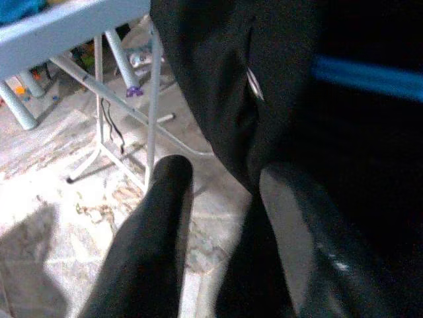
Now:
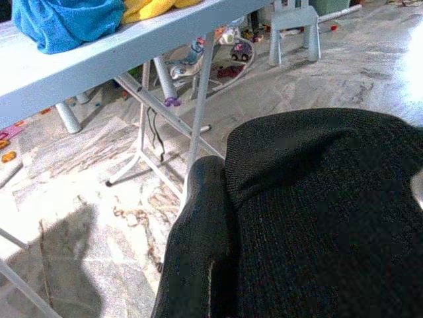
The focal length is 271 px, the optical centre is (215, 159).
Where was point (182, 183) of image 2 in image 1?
[144, 174]
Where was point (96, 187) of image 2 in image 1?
[56, 185]
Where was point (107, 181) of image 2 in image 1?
[68, 178]
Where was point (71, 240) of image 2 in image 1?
[31, 243]
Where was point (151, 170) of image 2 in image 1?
[113, 163]
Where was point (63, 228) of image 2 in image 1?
[21, 231]
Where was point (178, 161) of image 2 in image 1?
[142, 152]
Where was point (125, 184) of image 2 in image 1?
[88, 180]
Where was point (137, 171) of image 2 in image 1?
[100, 165]
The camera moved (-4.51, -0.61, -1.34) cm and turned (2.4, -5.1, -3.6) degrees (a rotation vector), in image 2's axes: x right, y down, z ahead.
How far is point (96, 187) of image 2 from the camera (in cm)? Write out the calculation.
Match in image 1: (56, 185)
Lens distortion: small
Corrected for the turn = (56, 185) rotated by (-2.4, 5.1, 3.6) degrees = (85, 186)
Parallax in x = 85 - 96 = -11 px
Pixels from centre = 85 - 215 = -130 px
Depth = (focal length * move right - pixels from centre * move ahead) / parallax = (271 * (-4.51) - (-130) * (-1.34)) / (-11) = (-1222.21 - 174.2) / (-11) = -1396.41 / (-11) = 126.9 cm
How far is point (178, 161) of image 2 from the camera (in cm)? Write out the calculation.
Match in image 1: (142, 152)
Lens distortion: small
Corrected for the turn = (142, 152) rotated by (-2.4, 5.1, 3.6) degrees = (168, 160)
Parallax in x = 168 - 178 = -10 px
Pixels from centre = 168 - 215 = -47 px
Depth = (focal length * move right - pixels from centre * move ahead) / parallax = (271 * (-4.51) - (-47) * (-1.34)) / (-10) = (-1222.21 - 62.98) / (-10) = -1285.19 / (-10) = 128.5 cm
